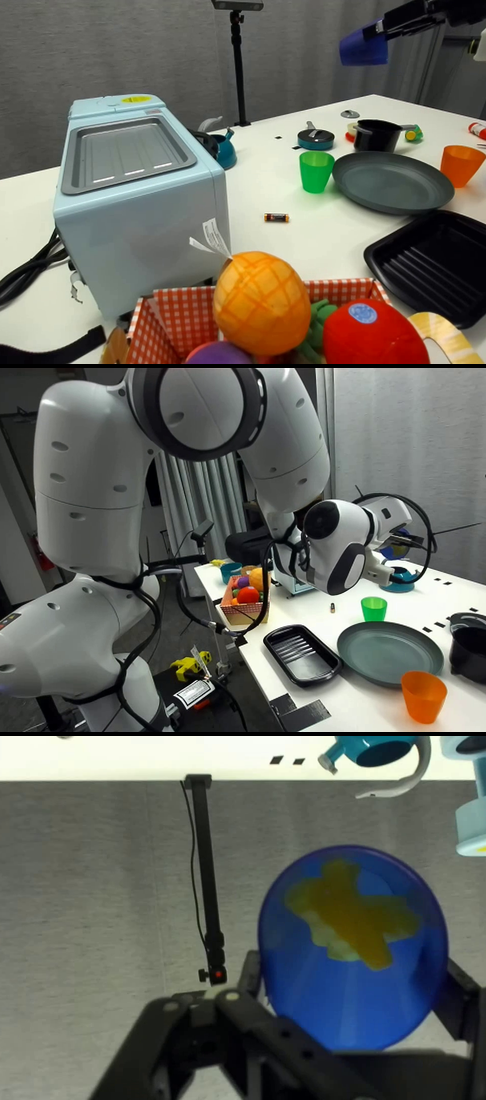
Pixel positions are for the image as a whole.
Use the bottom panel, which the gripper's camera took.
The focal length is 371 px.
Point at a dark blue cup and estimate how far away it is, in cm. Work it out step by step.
Position in the image: (344, 1009)
Edges: (260, 949), (447, 945)
Span in the image = √((447 - 260)² + (949 - 945)²) = 187 px
True span ≈ 7.3 cm
Distance from the camera = focal length × true span / span in the image = 371 × 7.3 / 187 = 14.5 cm
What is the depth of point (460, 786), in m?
1.276
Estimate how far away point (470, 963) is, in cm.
122.6
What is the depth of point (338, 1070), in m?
0.078
